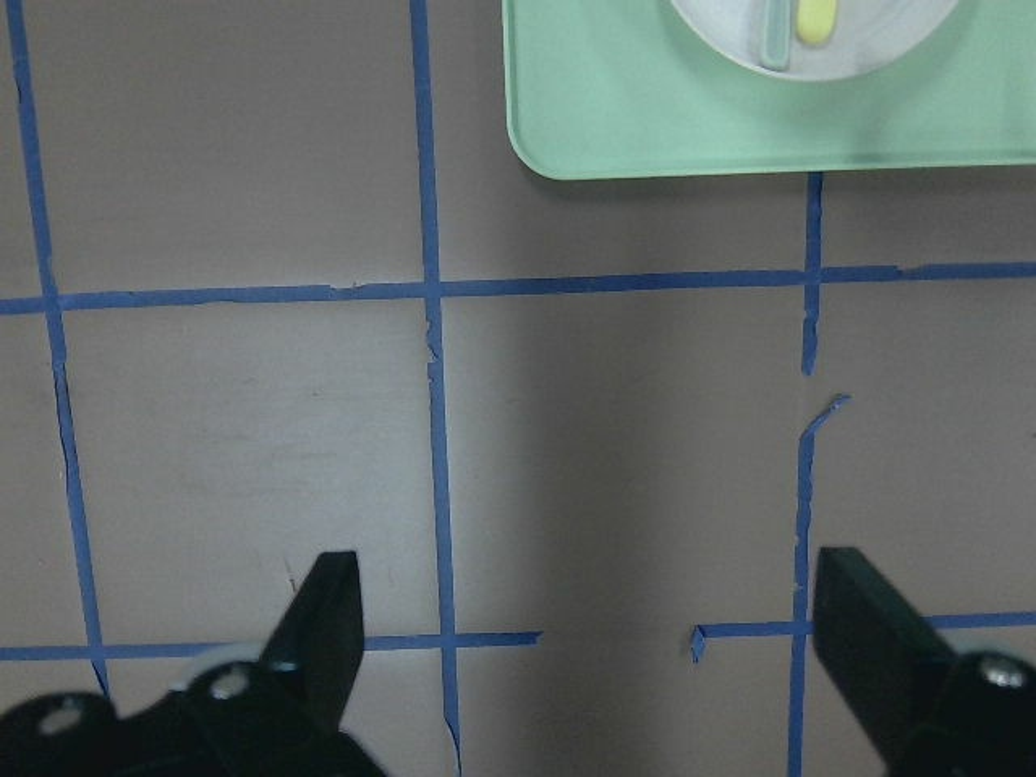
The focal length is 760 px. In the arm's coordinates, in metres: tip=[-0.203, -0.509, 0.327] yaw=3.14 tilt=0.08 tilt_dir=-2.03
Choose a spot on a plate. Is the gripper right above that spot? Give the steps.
Plate: pixel (876, 31)
Where the gripper would land: (543, 374)
Error right in the picture ~ 0.204 m
Error up in the picture ~ 0.206 m
Picture right, in the arm's axes = (cos(yaw), sin(yaw)) = (cos(3.14), sin(3.14)) = (-1.000, 0.002)
Picture up, in the arm's axes = (-sin(yaw), cos(yaw)) = (-0.002, -1.000)
Move = error right * picture right + error up * picture up = 0.204 * (-1.000, 0.002) + 0.206 * (-0.002, -1.000) = (-0.204, -0.206) m
New position = tip + move = (-0.203, -0.509) + (-0.204, -0.206) = (-0.407, -0.715) m
Length of the move = sqrt((-0.204)**2 + (-0.206)**2) = 0.290 m
Lined up (within 0.02 m)? 0.290 >= 0.02, so no
